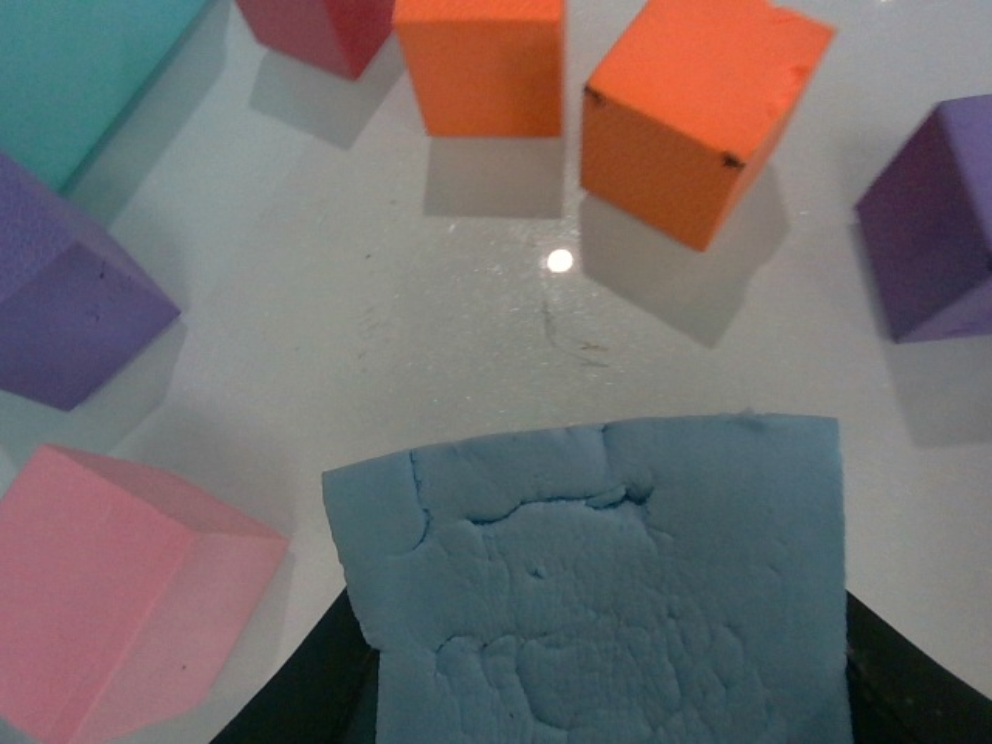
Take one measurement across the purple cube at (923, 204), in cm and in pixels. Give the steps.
Real span ≈ 7.6 cm
Opposite edges: (923, 121), (923, 340)
Span in pixels = 340 - 121 = 219 px
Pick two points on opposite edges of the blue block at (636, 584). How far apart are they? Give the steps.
Real span ≈ 5.6 cm
Opposite edges: (351, 595), (843, 577)
Span in pixels = sqrt((843 - 351)^2 + (595 - 577)^2) = 492 px
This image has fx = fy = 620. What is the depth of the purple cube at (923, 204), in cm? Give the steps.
Distance = focal length * real span / span in pixels = 620 * 7.6 / 219 = 21.5 cm
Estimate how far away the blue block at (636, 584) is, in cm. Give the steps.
Distance = focal length * real span / span in pixels = 620 * 5.6 / 492 = 7.1 cm
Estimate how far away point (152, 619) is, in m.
0.168
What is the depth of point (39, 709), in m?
0.160
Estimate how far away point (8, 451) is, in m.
0.257
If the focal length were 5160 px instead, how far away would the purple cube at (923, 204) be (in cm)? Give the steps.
Distance = focal length * real span / span in pixels = 5160 * 7.6 / 219 = 179.1 cm
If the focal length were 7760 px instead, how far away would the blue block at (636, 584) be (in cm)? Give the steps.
Distance = focal length * real span / span in pixels = 7760 * 5.6 / 492 = 88.3 cm
